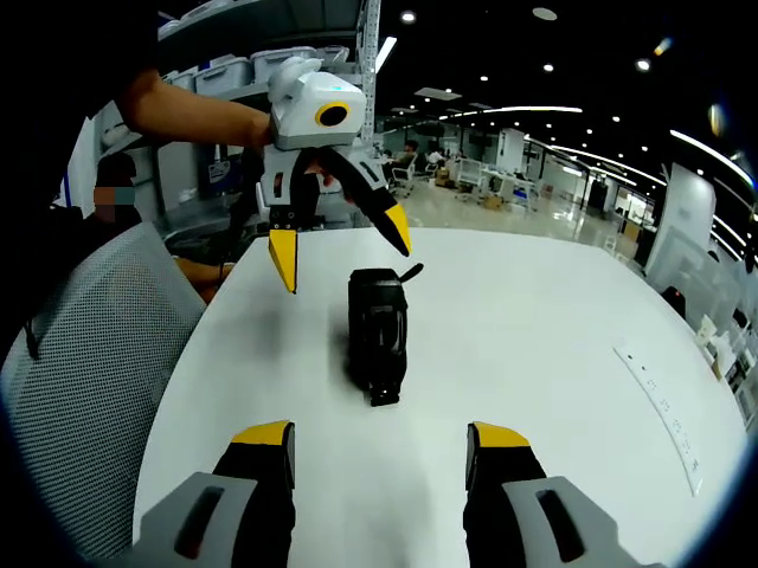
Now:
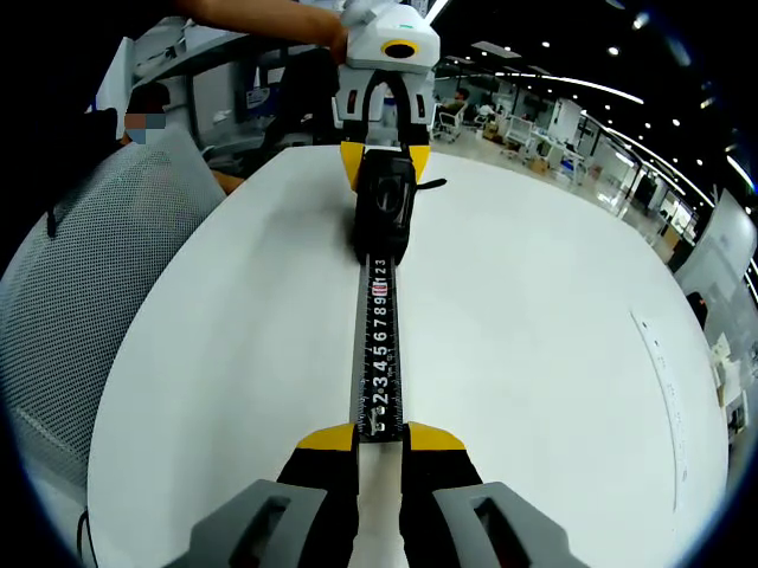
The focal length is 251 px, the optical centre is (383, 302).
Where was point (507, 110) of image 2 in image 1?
[455, 152]
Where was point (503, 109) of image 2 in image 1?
[451, 152]
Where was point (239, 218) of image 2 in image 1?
[226, 333]
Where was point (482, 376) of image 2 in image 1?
hidden
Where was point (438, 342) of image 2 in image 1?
[451, 444]
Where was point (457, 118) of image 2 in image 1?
[409, 171]
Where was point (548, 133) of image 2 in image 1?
[497, 167]
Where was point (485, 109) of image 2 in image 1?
[434, 156]
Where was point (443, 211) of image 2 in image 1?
[425, 300]
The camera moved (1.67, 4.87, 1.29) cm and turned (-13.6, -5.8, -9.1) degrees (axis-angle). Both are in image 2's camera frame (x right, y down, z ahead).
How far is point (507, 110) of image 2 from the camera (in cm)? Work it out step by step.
Match in image 1: (455, 152)
Lens distortion: too large to triangulate
Depth by eye ≈ 363.7 cm
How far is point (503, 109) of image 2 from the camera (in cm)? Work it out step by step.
Match in image 1: (451, 152)
Lens distortion: too large to triangulate
Depth by eye ≈ 363.7 cm
